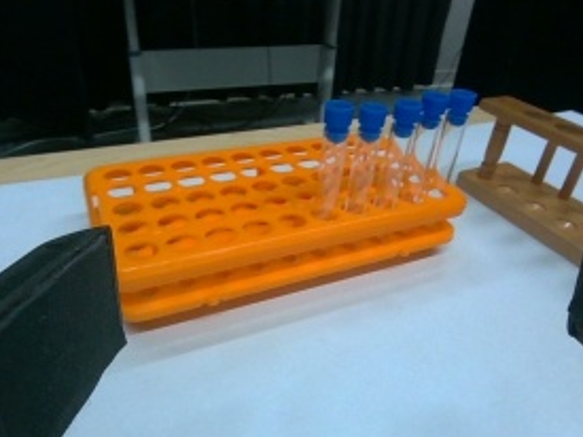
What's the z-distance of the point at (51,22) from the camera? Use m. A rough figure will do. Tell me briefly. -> 1.46 m.
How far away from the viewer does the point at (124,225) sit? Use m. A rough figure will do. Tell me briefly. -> Maybe 0.27 m.
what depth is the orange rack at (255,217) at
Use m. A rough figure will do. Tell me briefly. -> 0.28 m, roughly.
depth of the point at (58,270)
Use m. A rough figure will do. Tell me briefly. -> Around 0.07 m.
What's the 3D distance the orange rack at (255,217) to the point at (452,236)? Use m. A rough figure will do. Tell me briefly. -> Approximately 0.15 m.
